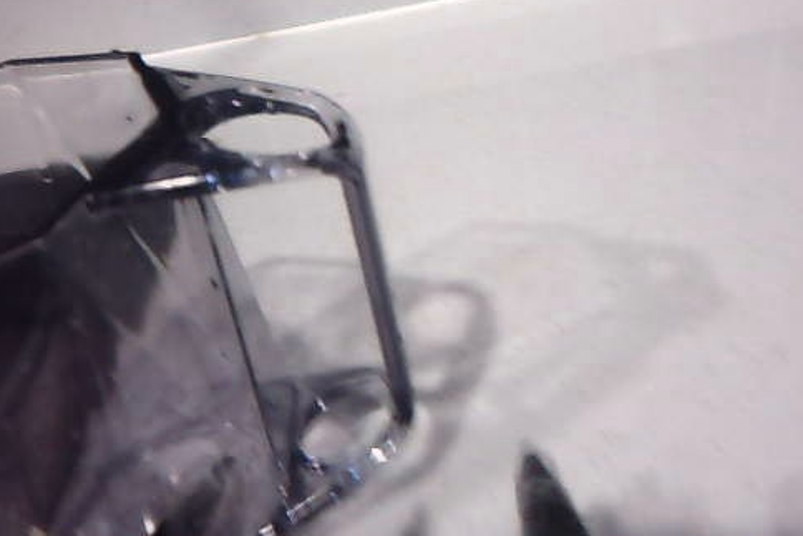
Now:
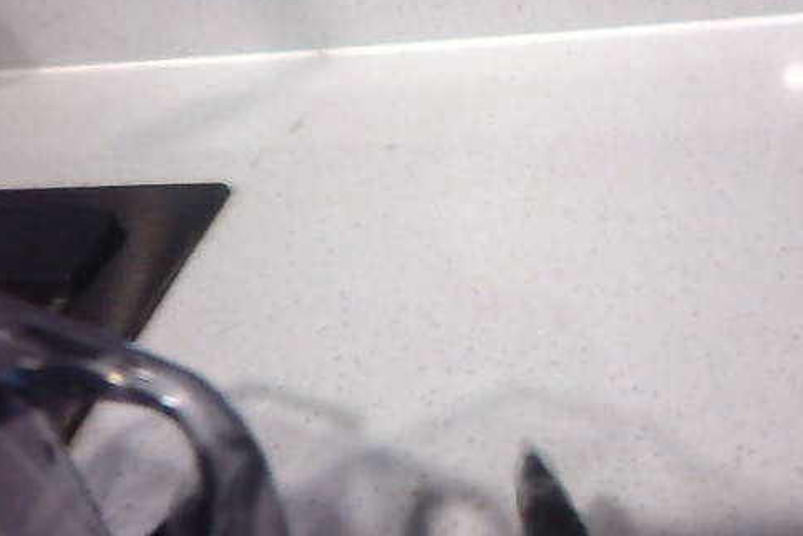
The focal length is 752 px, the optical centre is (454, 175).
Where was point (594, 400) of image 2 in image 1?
[528, 220]
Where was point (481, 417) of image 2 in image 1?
[451, 244]
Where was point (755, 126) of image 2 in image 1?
[619, 40]
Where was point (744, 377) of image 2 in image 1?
[626, 189]
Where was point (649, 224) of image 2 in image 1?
[550, 113]
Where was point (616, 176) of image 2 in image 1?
[521, 87]
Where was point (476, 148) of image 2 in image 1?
[410, 85]
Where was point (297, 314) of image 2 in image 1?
[296, 212]
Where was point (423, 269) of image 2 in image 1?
[387, 168]
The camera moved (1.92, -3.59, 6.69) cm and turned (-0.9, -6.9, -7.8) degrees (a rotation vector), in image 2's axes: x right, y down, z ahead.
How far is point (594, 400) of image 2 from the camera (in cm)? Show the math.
In image 1: (528, 220)
Lens distortion: small
Without the rotation = (528, 220) rotated by (0.9, 6.9, 7.8) degrees = (614, 225)
Parallax in y = 225 - 400 = -175 px
Pixels from centre = 225 - 175 = 50 px
Depth = (focal length * move down - pixels from centre * move ahead) / parallax = (752 * (-3.59) - 50 * 6.69) / (-175) = (-2699.68 - 334.5) / (-175) = -3034.18 / (-175) = 17.3 cm
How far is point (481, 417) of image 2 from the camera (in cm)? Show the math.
In image 1: (451, 244)
Lens distortion: small
Without the rotation = (451, 244) rotated by (0.9, 6.9, 7.8) degrees = (533, 238)
Parallax in y = 238 - 417 = -179 px
Pixels from centre = 238 - 175 = 63 px
Depth = (focal length * move down - pixels from centre * move ahead) / parallax = (752 * (-3.59) - 63 * 6.69) / (-179) = (-2699.68 - 421.47) / (-179) = -3121.15 / (-179) = 17.4 cm
